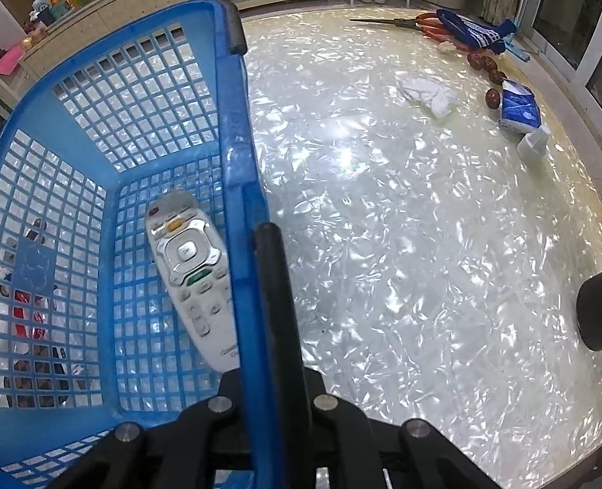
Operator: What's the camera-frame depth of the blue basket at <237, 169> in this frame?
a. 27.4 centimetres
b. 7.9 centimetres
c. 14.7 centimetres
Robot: b.
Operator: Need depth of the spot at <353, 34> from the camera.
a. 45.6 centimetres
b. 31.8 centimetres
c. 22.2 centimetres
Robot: b.
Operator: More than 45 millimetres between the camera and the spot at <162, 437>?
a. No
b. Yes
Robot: b.
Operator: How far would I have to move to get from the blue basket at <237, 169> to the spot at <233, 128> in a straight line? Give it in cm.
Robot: 1.5 centimetres.
